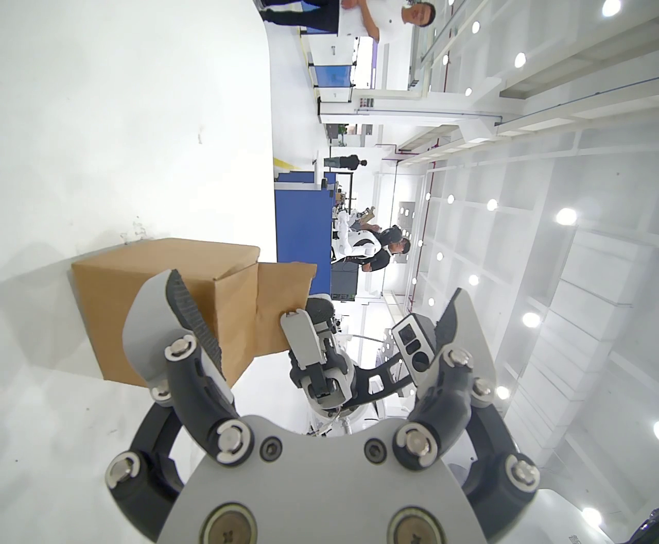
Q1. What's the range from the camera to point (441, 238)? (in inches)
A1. 256.3 in

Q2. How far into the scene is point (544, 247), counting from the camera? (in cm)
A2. 418.0 cm

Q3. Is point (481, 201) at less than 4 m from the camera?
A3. Nope

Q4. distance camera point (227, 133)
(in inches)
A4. 12.2 in

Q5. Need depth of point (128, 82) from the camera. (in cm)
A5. 15.5 cm

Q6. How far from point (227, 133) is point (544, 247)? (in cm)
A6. 565.1 cm

